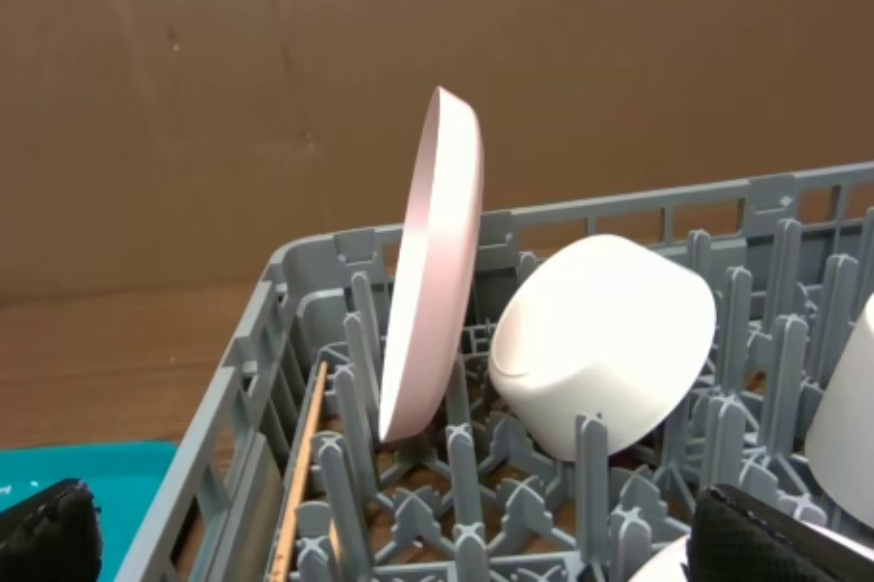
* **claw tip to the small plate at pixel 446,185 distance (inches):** 6.7
